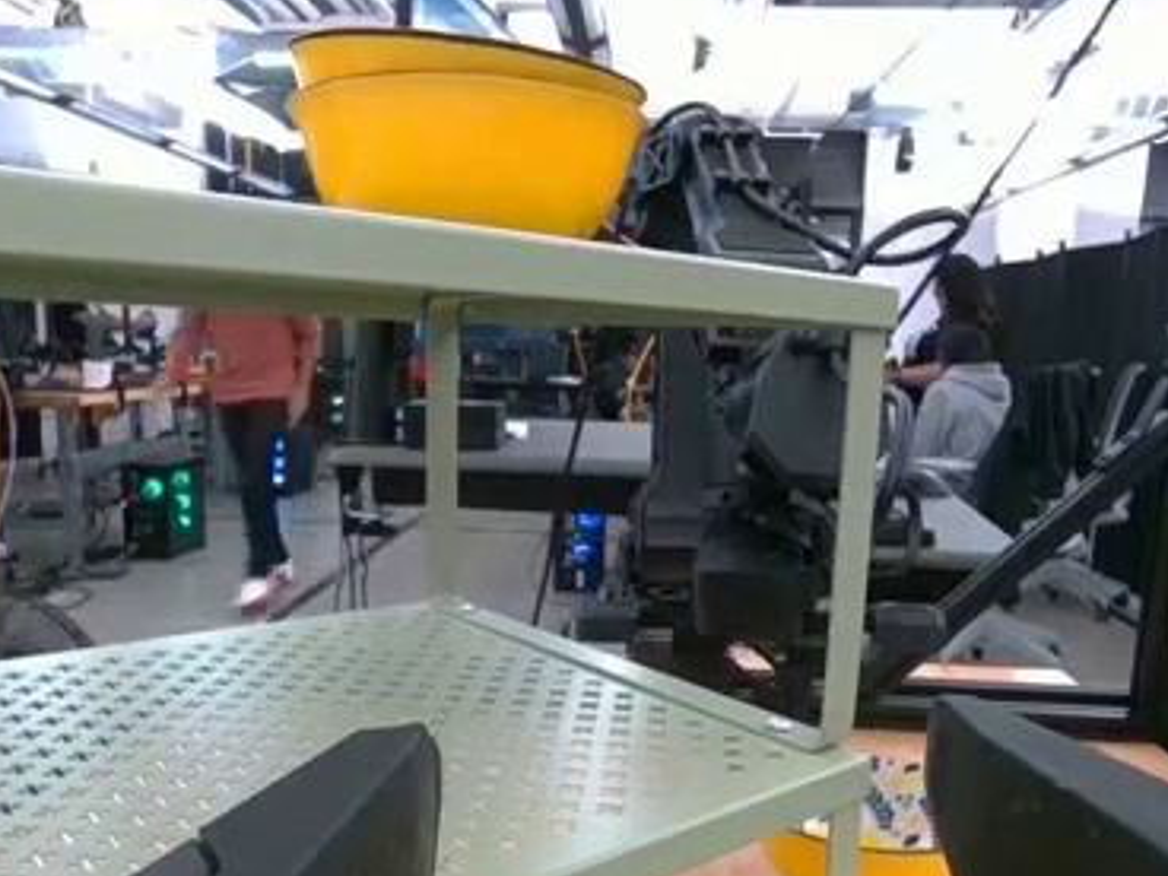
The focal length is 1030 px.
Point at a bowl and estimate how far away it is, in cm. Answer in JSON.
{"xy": [490, 150], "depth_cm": 31.4}
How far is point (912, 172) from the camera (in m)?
4.133
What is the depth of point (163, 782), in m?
0.258
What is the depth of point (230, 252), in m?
0.180
